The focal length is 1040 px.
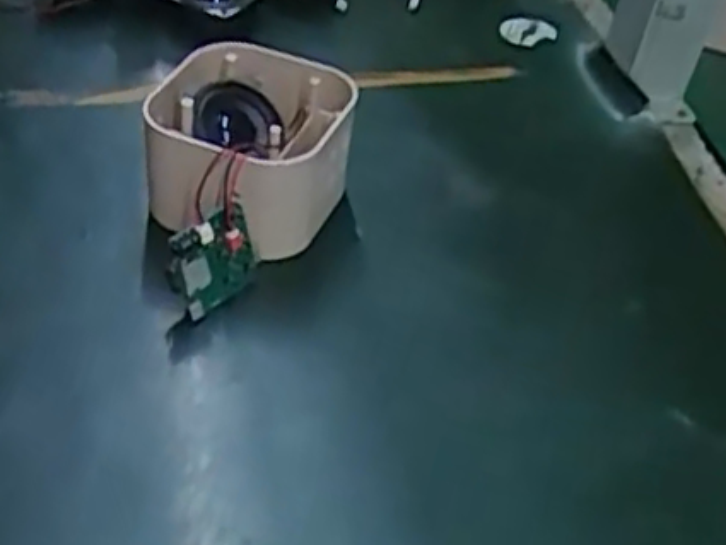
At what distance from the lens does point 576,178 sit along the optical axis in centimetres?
56.0

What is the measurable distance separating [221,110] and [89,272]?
0.103 m

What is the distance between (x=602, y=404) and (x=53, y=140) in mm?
302

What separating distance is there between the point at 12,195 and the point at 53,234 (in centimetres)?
3.7

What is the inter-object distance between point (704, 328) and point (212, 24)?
1.076 ft

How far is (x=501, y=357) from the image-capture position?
0.464 metres

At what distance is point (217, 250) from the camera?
1.514 ft

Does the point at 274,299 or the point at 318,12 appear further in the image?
the point at 318,12

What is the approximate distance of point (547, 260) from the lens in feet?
1.673

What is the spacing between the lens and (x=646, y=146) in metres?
0.585

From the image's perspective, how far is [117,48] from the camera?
2.050ft

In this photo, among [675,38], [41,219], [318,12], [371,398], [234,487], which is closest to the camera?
[234,487]

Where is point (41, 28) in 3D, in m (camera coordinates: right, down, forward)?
(-0.201, -0.154, 0.636)

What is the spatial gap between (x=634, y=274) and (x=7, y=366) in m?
0.290

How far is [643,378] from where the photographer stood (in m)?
0.461

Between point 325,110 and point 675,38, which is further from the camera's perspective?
point 675,38

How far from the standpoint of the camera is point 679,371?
46.7 centimetres

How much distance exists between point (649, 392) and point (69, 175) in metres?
0.296

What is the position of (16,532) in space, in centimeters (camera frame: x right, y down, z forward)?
(-12.8, 9.6, 37.0)

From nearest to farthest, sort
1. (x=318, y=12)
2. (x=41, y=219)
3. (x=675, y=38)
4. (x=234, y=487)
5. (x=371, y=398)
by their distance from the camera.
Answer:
1. (x=234, y=487)
2. (x=371, y=398)
3. (x=41, y=219)
4. (x=675, y=38)
5. (x=318, y=12)

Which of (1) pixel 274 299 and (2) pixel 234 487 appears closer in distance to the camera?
(2) pixel 234 487

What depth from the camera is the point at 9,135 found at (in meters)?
0.533

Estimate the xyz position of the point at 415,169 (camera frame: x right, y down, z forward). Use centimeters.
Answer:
(2.7, -5.4, 55.9)
